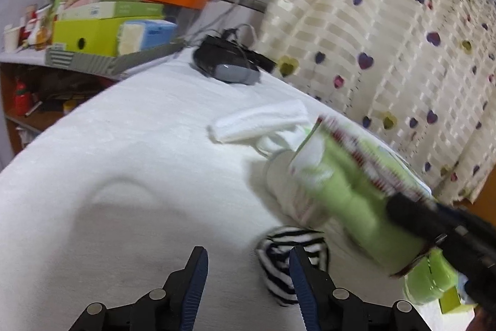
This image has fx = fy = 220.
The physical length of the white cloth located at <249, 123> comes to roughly 0.103 m.
